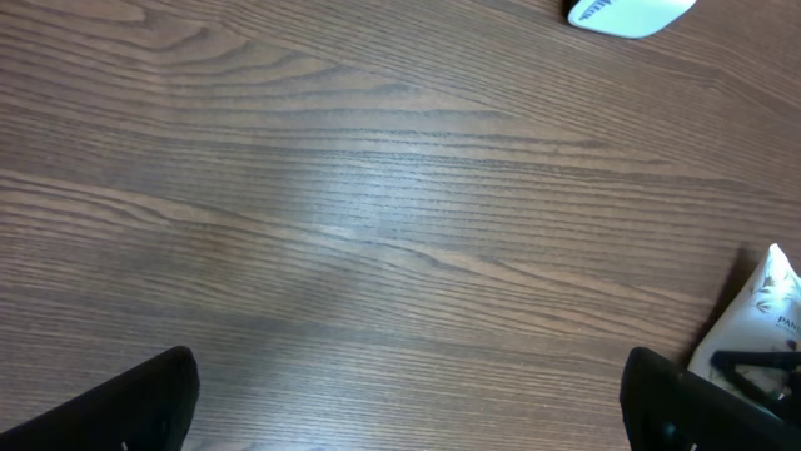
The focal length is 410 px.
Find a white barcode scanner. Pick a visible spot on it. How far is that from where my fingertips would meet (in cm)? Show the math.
Where the fingertips would meet: at (398, 370), depth ≈ 9.5 cm
White barcode scanner: at (632, 19), depth ≈ 32.9 cm
Forward = object depth - fingertip depth = 32.9 - 9.5 = 23.4 cm
Right of the fingertips ≈ 19.0 cm
Down from the fingertips ≈ -20.3 cm
Total distance = sqrt(forward^2 + right^2 + down^2) = sqrt(23.4^2 + 19.0^2 + (-20.3)^2) = 36.3 cm
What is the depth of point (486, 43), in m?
0.331
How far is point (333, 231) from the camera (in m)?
0.303
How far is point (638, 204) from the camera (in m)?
0.372
